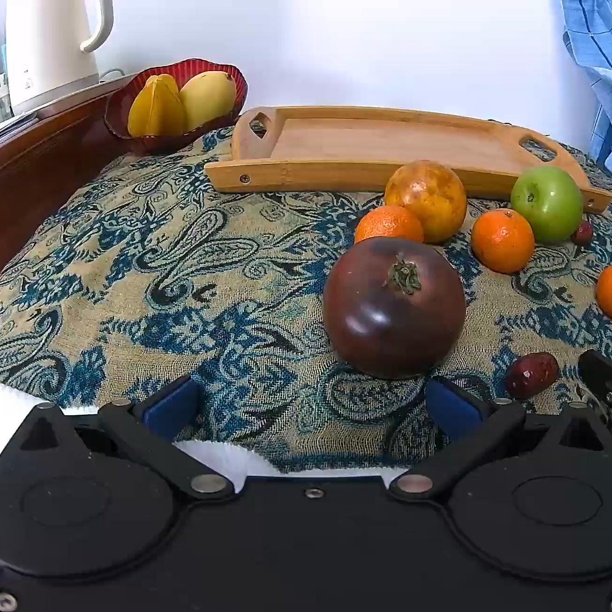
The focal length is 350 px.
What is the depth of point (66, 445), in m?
0.061
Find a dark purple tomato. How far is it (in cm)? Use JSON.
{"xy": [395, 304], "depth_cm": 13.5}
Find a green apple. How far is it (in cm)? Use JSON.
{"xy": [546, 196], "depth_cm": 19.6}
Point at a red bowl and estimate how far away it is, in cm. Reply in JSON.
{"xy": [183, 71], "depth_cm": 47.0}
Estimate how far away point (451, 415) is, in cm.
11.1
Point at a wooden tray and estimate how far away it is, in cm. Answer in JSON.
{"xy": [309, 147], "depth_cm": 33.7}
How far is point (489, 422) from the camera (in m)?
0.077
